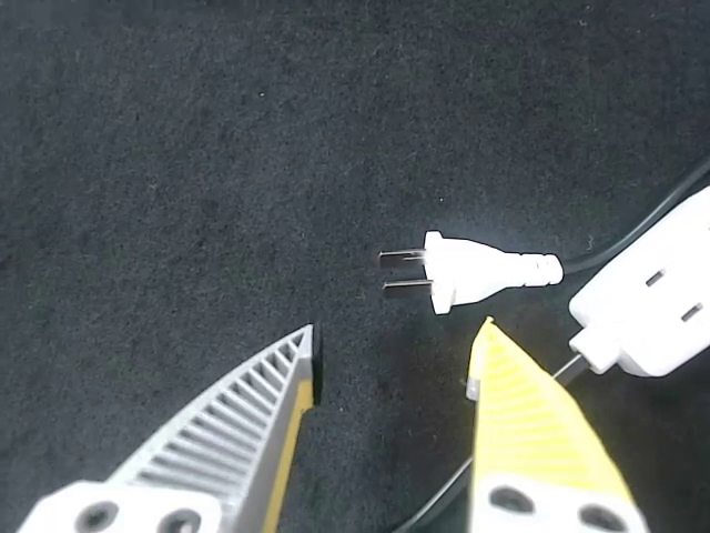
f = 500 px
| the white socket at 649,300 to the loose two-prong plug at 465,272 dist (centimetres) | 5 |
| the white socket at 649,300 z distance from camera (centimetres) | 13 |
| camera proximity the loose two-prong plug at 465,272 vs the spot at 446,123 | loose two-prong plug at 465,272 |
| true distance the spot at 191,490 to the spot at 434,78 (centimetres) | 15 |
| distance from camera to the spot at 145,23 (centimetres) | 20 |
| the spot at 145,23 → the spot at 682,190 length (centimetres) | 20 |
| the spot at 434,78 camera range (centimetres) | 17 |
